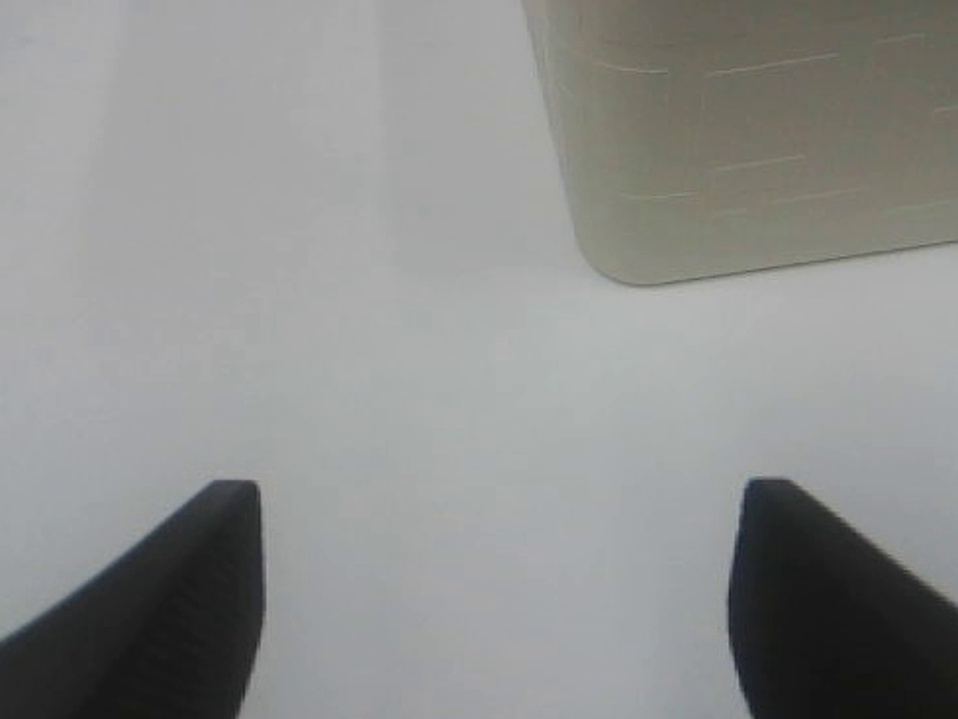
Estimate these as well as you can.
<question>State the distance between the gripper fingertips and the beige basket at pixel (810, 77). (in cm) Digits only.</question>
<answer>26.8</answer>
